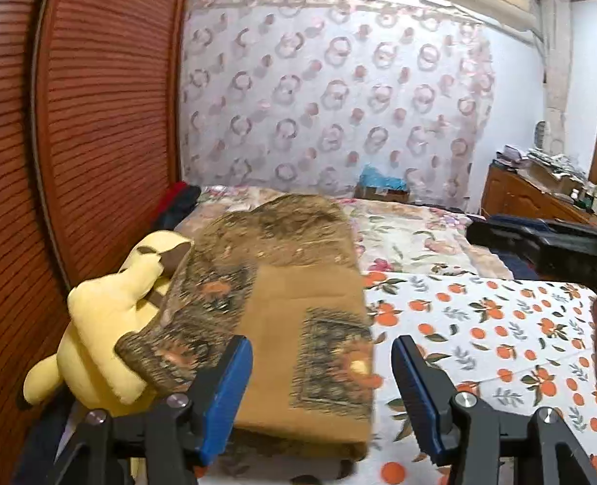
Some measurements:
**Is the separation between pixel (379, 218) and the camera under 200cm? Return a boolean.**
True

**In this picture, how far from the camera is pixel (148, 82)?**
81.8cm or so.

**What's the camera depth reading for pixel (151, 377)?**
I'd estimate 15.6cm.

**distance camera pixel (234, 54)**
Its depth is about 170.6cm.

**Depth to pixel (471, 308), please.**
Close to 34.2cm.

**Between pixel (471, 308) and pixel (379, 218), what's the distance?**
It's about 98.1cm.

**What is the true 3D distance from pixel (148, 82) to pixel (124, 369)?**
Close to 91.3cm.

